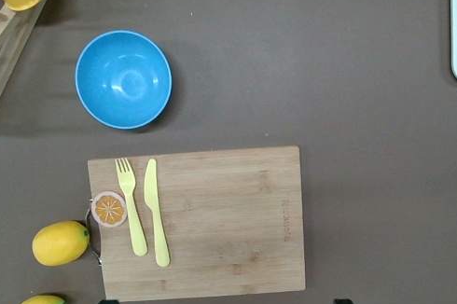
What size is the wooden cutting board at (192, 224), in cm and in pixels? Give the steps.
Actual size ≈ 32.1 cm
Opposite edges: (100, 230), (301, 218)
Size in pixels = √((301 - 100)² + (230 - 218)²) = 201 px
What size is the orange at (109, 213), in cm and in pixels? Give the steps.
Actual size ≈ 5.7 cm
Opposite edges: (109, 191), (109, 227)
Size in pixels = 227 - 191 = 36 px
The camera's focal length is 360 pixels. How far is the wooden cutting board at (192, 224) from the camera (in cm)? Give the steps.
Depth = focal length × actual size / size in pixels = 360 × 32.1 / 201 = 57.5 cm
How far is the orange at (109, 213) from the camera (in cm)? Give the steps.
Depth = focal length × actual size / size in pixels = 360 × 5.7 / 36 = 57.0 cm
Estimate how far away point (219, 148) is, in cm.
57.2
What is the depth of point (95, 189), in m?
0.56
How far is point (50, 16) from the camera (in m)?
0.54
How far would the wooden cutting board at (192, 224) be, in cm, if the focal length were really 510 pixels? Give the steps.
Depth = focal length × actual size / size in pixels = 510 × 32.1 / 201 = 81.4 cm
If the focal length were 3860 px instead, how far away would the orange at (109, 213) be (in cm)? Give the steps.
Depth = focal length × actual size / size in pixels = 3860 × 5.7 / 36 = 611.2 cm
